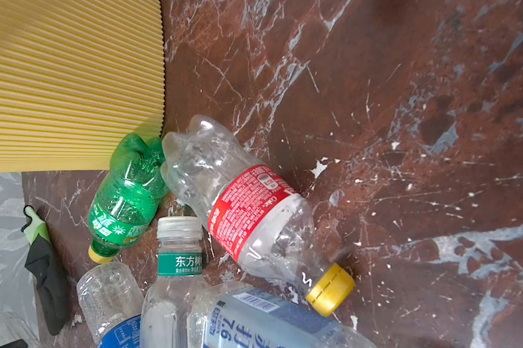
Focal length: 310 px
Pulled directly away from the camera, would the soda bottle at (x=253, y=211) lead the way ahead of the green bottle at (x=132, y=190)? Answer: no
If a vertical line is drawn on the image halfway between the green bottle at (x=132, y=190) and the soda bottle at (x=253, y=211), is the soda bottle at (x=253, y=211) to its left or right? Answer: right
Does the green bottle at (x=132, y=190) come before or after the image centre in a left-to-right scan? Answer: before
